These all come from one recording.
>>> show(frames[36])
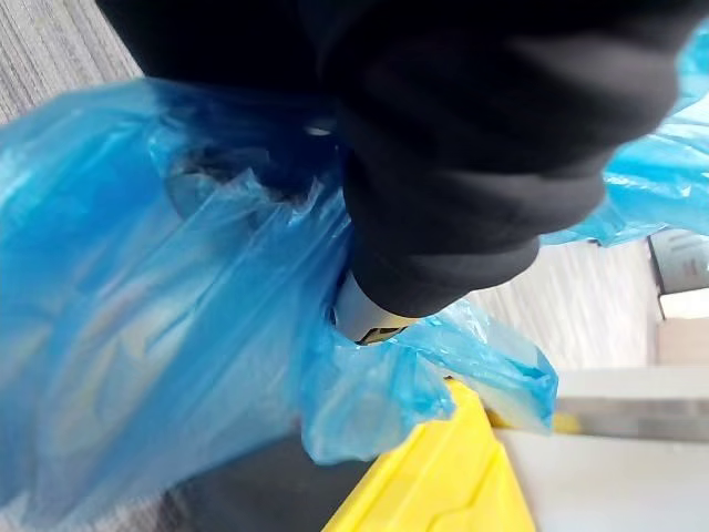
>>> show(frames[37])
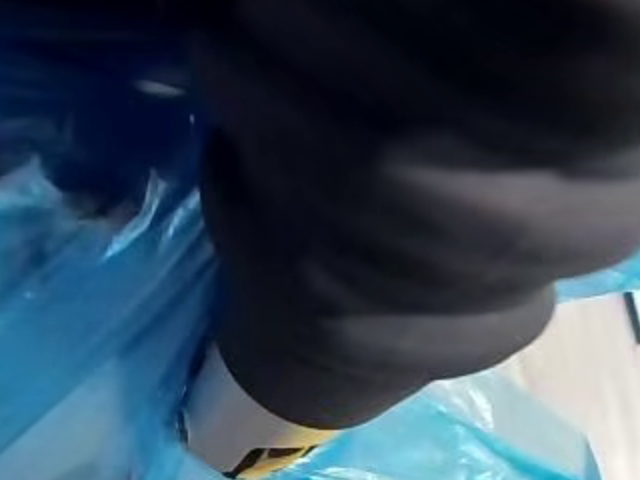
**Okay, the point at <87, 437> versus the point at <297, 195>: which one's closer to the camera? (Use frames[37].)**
point at <297, 195>

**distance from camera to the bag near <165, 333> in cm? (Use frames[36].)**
13.4

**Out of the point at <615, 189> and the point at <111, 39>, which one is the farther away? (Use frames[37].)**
point at <111, 39>

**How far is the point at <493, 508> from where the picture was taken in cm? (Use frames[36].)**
37.8

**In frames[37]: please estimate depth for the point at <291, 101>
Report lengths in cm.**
6.6

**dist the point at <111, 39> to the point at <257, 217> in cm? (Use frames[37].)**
6.0

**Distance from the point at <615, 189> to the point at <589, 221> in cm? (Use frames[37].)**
0.4

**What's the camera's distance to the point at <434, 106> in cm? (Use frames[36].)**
4.9

